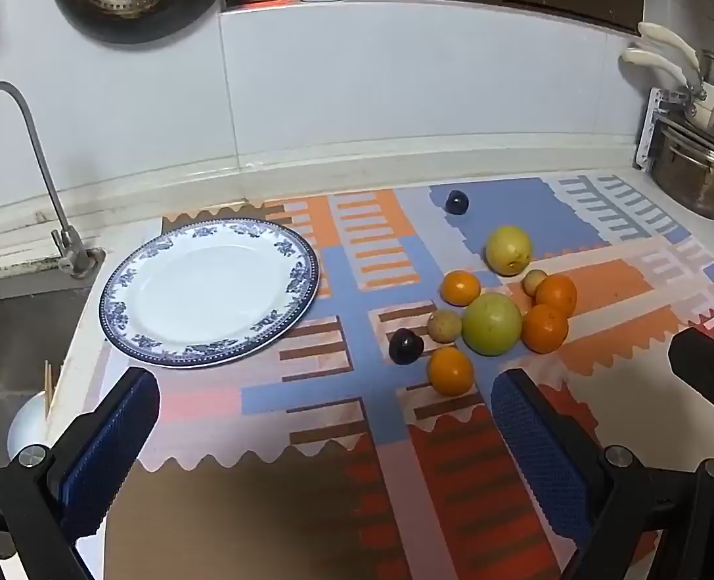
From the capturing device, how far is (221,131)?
457 mm

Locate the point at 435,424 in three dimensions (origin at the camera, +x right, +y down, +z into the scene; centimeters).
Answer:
(5.5, 9.5, 26.9)

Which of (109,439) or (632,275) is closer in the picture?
(109,439)

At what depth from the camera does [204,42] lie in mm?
379

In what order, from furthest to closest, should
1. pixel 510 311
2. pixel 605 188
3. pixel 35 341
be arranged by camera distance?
pixel 605 188 > pixel 35 341 > pixel 510 311

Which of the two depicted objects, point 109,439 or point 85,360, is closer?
point 109,439

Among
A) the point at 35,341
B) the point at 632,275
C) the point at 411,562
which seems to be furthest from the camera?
the point at 35,341

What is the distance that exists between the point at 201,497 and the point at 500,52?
23.72 inches

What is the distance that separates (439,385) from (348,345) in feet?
0.280

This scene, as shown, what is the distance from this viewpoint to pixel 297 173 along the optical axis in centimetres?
50.6

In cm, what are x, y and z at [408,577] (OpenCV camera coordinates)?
(3.3, 16.6, 18.9)

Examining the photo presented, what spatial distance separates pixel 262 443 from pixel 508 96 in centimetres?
54.5

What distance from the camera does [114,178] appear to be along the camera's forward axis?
456 mm

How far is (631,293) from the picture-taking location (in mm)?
366

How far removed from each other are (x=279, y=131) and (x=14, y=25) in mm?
394

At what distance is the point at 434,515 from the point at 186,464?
0.540 feet

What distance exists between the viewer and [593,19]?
1.661ft

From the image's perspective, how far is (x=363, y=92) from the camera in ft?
1.540

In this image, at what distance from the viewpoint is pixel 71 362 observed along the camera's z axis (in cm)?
29.9

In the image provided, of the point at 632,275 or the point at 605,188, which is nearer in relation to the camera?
the point at 632,275

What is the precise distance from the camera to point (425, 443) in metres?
0.259

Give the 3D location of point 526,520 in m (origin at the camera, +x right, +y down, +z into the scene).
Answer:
(0.109, 0.147, 0.210)

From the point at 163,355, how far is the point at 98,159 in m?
0.318
